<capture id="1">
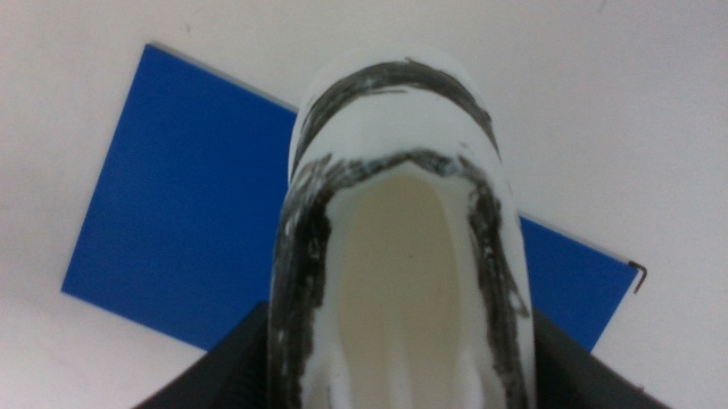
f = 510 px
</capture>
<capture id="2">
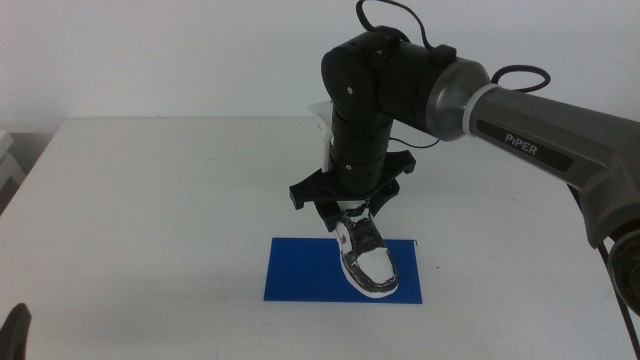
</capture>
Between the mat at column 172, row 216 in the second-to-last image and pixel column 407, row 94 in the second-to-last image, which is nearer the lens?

Pixel column 407, row 94 in the second-to-last image

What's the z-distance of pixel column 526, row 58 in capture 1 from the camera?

17.6 centimeters

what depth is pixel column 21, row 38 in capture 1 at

18.2 centimeters

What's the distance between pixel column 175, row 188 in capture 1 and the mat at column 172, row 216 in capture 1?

1.1 centimeters

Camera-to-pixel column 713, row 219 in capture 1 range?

18.3 centimeters

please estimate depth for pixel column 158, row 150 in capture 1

18.4 centimeters

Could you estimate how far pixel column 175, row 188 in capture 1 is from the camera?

18.5 centimeters

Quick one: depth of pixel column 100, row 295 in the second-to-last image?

19.3 centimeters

